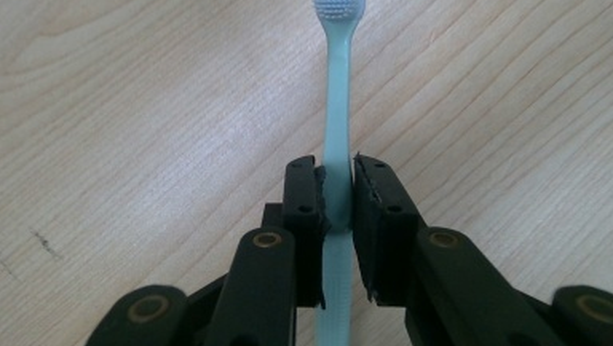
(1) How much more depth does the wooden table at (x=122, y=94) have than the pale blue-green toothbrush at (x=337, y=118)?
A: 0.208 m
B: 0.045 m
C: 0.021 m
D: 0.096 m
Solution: B
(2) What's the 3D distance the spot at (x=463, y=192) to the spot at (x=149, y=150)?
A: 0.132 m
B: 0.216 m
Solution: A
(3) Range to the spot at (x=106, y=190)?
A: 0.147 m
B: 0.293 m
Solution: A
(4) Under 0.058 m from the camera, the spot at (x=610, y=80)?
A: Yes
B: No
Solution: B
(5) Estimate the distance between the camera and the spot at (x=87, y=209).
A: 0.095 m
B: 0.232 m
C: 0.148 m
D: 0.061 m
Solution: C
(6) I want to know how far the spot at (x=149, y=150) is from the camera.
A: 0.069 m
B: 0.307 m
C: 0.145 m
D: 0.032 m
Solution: C
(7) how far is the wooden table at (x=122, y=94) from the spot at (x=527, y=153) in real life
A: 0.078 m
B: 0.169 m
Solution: B
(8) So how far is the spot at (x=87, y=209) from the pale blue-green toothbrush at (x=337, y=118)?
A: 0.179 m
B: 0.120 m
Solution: B
